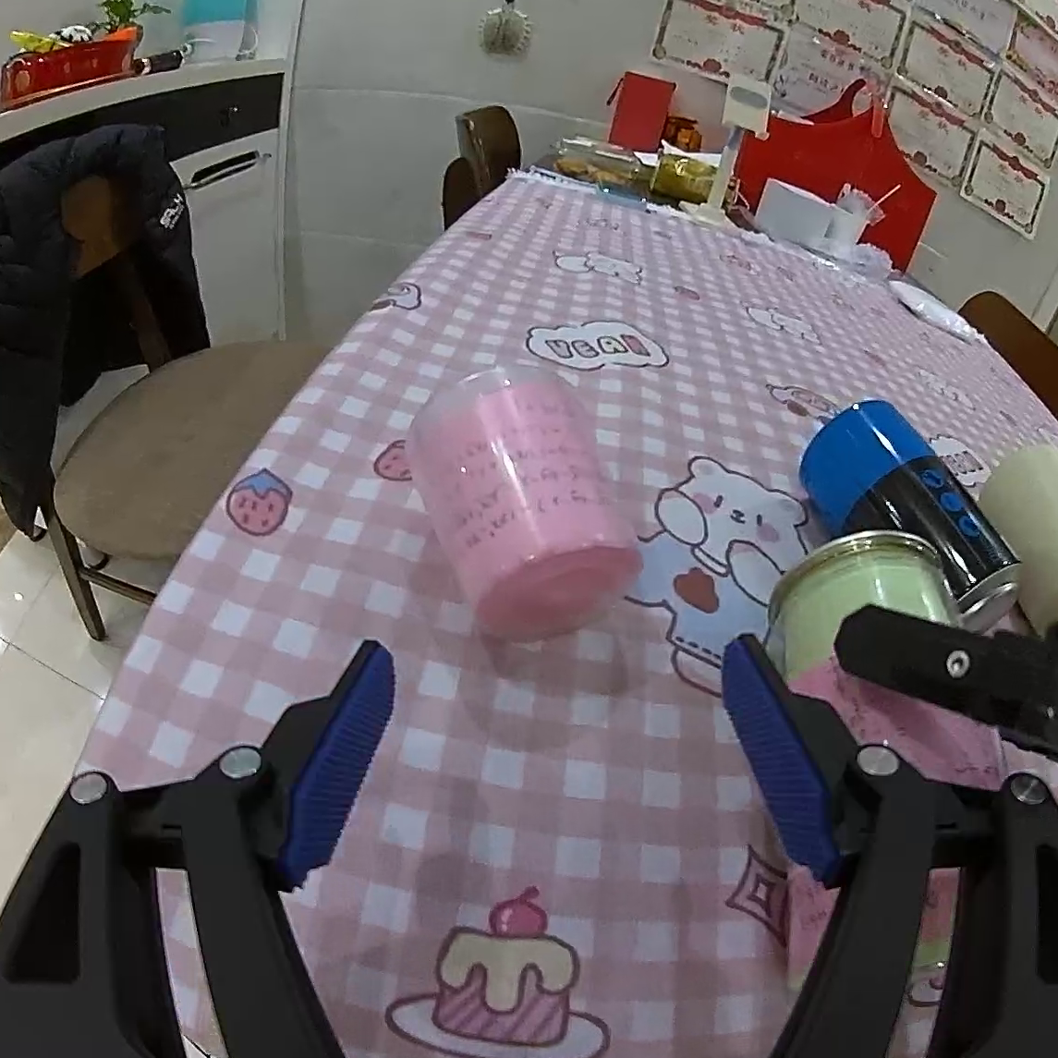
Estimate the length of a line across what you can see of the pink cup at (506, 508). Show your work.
Actual size ~ 5.3 cm
Edge pixels: (439, 538), (600, 469)
Size in pixels = sqrt((600 - 439)**2 + (538 - 469)**2) = 175 px
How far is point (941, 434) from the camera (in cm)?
39.8
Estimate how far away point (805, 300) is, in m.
0.562
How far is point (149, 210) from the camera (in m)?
0.584
